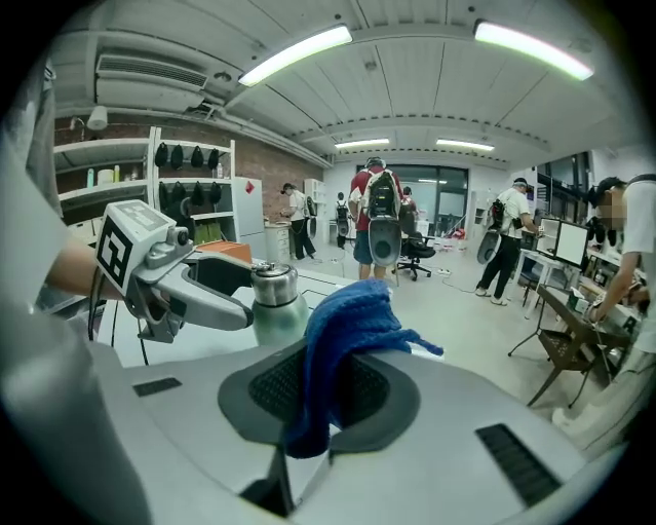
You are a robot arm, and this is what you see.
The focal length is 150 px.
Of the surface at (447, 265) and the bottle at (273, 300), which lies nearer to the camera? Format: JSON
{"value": "bottle at (273, 300)"}
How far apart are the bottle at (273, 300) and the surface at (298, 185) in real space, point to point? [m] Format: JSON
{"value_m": 4.50}
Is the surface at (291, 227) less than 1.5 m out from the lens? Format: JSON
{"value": false}
